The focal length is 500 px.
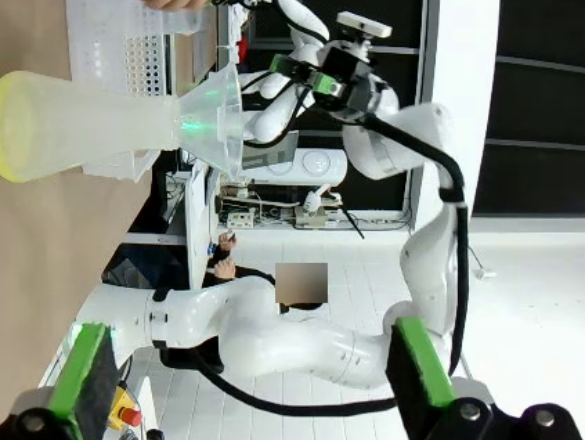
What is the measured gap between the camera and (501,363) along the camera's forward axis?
11.608ft

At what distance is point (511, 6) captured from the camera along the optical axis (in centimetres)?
416.1

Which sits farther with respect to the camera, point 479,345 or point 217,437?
point 479,345

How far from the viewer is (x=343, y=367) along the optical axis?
866 mm

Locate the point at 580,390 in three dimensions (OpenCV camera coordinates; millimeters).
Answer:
(2176, 1296, 3189)

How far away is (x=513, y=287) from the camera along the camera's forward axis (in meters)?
4.40

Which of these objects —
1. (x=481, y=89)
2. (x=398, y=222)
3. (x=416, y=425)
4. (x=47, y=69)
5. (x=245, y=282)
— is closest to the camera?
(x=416, y=425)

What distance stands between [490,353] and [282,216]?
2.57m

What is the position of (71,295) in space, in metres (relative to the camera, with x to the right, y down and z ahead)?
(-0.274, 0.097, 0.577)

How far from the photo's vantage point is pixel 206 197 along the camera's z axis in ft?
7.81

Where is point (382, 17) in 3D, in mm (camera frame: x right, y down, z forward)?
(863, -1870, 4351)

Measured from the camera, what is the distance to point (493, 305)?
164.24 inches

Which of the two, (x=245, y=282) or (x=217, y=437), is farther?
(x=217, y=437)

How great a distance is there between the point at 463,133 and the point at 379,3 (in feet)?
4.95

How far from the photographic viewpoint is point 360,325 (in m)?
4.03

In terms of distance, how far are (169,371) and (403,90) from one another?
335.2 cm

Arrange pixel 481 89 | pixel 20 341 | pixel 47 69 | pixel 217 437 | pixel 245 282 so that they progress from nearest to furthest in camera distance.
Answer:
pixel 20 341 → pixel 47 69 → pixel 245 282 → pixel 217 437 → pixel 481 89

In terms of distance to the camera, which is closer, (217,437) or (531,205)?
(217,437)

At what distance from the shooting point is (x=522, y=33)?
169.42 inches

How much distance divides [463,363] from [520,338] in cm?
61.4

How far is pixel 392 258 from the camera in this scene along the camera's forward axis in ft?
16.11

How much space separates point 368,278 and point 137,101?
4340 millimetres

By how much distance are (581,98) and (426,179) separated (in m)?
2.00
